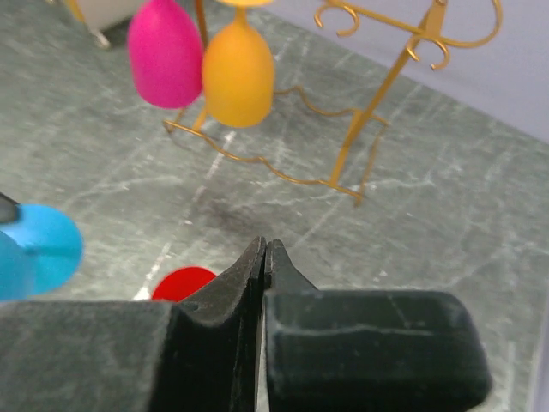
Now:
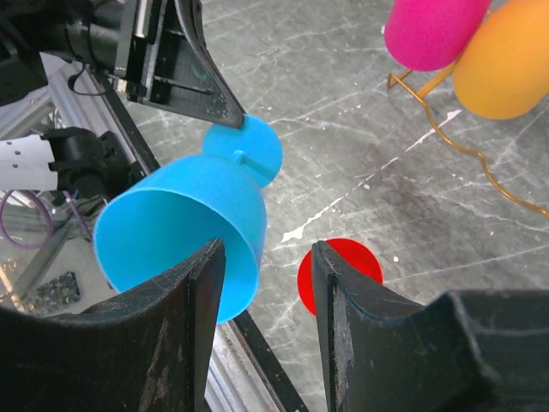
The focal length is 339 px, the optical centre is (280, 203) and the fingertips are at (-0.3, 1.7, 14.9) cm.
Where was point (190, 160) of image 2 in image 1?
out of view
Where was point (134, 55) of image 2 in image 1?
out of view
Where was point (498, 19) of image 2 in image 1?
[211, 55]
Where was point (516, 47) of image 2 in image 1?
[231, 71]
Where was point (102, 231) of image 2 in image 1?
out of view
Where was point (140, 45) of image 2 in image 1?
out of view
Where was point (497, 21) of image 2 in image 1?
[212, 54]
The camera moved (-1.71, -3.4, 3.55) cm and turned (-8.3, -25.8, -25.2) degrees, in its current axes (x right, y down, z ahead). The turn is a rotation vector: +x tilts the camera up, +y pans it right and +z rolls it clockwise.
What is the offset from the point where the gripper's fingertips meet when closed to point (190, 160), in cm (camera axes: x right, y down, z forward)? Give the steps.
Same point in image 1: out of view, so can't triangulate
Estimated depth ~ 18.9 cm
Right of the camera = (x - centre x) * depth / focal length = (190 - 280) * 18.9 / 339 = -5.0 cm
Down from the camera = (y - centre y) * depth / focal length = (160 - 203) * 18.9 / 339 = -2.4 cm
From the fingertips = (right, down, depth) - fingertips = (-5.0, -2.4, 18.9) - (-0.3, 1.7, 14.9) = (-4.7, -4.1, 4.0) cm
Between the fingers? no
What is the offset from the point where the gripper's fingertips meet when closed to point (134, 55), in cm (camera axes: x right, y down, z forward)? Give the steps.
Same point in image 1: out of view, so can't triangulate
Estimated depth ~ 26.9 cm
Right of the camera ~ -11.8 cm
Down from the camera ~ -11.9 cm
From the fingertips = (right, down, depth) - fingertips = (-11.8, -11.9, 26.9) - (-0.3, 1.7, 14.9) = (-11.5, -13.6, 12.0) cm
Between the fingers? no
